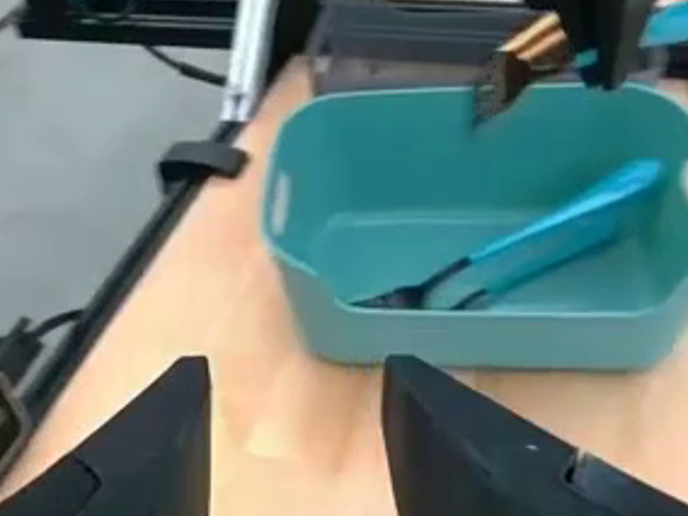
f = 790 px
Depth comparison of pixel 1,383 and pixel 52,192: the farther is pixel 52,192.
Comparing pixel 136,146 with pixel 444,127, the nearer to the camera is pixel 444,127.
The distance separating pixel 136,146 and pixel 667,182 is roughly 1.801 m.
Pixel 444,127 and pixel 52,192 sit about 1.679 m from each other.
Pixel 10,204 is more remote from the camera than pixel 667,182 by 1.462 m.
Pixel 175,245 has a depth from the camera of 0.474 m.
